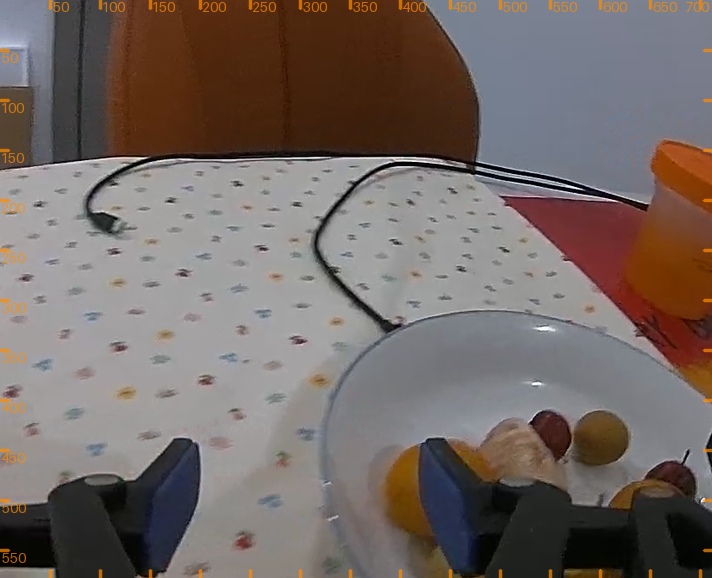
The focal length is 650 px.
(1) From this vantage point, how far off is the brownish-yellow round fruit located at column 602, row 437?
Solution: roughly 0.270 metres
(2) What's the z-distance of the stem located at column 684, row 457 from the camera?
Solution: roughly 0.273 metres
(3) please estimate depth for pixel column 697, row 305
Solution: roughly 0.427 metres
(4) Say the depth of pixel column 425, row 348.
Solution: roughly 0.284 metres
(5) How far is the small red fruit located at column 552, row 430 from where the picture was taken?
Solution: roughly 0.265 metres
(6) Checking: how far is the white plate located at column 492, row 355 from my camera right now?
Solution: roughly 0.300 metres
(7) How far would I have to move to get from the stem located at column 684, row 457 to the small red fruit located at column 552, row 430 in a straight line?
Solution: roughly 0.076 metres
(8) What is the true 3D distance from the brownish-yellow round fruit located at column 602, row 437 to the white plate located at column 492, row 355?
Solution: roughly 0.065 metres
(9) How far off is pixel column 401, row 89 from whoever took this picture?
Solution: roughly 0.717 metres
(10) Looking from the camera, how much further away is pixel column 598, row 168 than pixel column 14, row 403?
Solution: roughly 0.821 metres
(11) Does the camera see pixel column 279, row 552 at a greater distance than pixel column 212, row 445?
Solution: no
